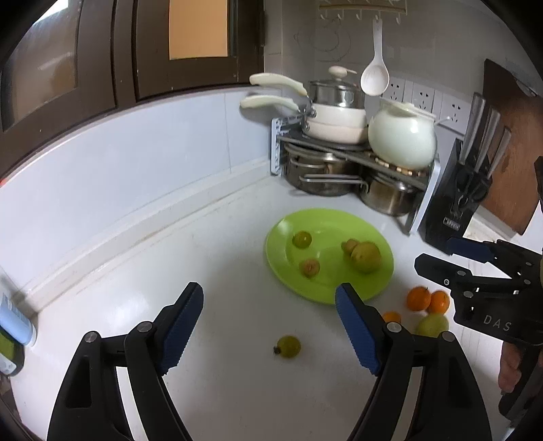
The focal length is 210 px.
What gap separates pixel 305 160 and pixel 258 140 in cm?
14.6

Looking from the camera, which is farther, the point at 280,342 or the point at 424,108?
the point at 424,108

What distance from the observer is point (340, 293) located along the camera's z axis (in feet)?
0.335

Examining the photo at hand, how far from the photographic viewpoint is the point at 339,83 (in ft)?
1.203

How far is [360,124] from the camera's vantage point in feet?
1.294

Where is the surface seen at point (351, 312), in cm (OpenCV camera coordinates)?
(3.8, 3.8, 8.6)

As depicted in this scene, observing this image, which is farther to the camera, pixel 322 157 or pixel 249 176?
pixel 249 176

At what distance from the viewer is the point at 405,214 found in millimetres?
436

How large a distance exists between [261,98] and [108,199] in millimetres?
368

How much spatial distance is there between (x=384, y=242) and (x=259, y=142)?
384mm

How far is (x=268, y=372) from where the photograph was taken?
201 millimetres

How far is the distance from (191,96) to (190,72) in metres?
0.090

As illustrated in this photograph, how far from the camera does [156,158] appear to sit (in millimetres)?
336

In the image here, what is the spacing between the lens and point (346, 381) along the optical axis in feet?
0.606

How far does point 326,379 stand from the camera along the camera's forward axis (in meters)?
0.190

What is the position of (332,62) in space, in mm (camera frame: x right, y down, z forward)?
(165, -438, 396)

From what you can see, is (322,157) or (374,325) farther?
(322,157)

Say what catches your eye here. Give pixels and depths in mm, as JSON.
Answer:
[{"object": "yellow pear", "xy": [366, 257], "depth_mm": 284}, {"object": "green apple", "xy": [432, 324], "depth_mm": 189}, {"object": "white pot", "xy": [401, 139], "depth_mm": 294}, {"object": "small green fruit", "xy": [288, 346], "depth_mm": 208}, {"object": "pot rack", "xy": [352, 154], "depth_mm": 391}, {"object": "reddish small fruit", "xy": [310, 268], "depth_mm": 293}]
